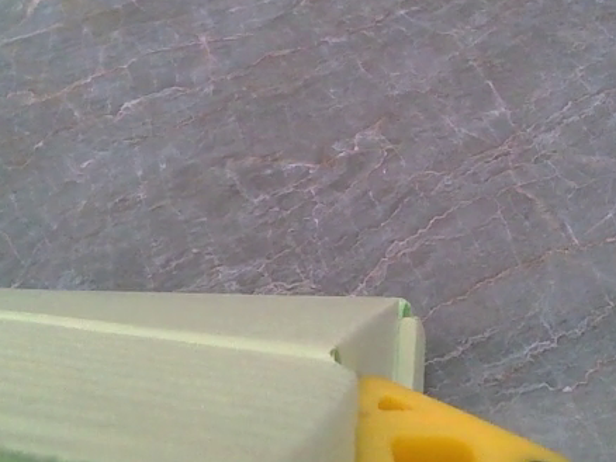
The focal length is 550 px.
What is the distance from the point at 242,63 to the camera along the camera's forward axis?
1.041ft

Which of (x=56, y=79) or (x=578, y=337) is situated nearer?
(x=578, y=337)

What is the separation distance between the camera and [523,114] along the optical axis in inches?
10.06

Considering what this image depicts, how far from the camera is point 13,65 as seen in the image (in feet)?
1.19

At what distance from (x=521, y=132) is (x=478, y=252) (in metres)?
0.07

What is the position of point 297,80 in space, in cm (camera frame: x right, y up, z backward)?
(-0.6, 8.3, -30.1)

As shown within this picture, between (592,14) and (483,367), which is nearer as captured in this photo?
(483,367)

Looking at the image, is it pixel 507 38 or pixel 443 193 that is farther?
pixel 507 38

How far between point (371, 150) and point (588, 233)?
0.10 m

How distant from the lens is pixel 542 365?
196mm

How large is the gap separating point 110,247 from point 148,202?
2.8 cm

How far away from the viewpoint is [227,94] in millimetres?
306

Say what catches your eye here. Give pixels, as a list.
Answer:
- box (132, 377)

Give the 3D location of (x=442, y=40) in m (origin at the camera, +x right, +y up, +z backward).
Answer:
(0.075, 0.106, -0.294)

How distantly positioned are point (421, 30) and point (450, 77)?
0.04m

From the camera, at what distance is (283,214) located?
0.26 m

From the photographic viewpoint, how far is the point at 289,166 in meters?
0.27

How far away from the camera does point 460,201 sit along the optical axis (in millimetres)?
239
